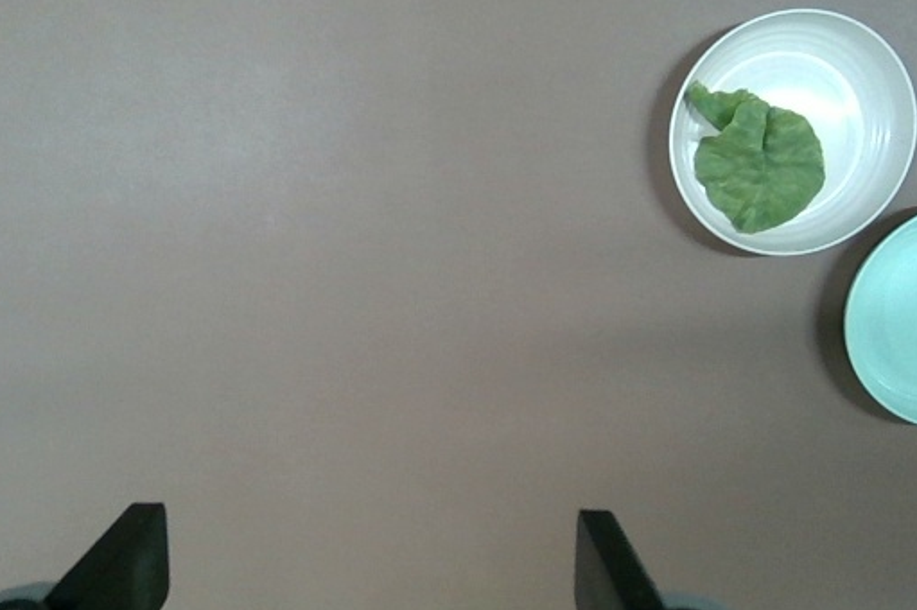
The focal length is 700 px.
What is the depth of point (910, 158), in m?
0.583
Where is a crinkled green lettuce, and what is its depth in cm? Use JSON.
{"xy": [759, 169], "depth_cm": 57.7}
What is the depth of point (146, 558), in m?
0.139
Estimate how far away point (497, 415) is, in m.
0.639
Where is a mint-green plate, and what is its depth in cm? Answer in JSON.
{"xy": [916, 307], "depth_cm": 59.5}
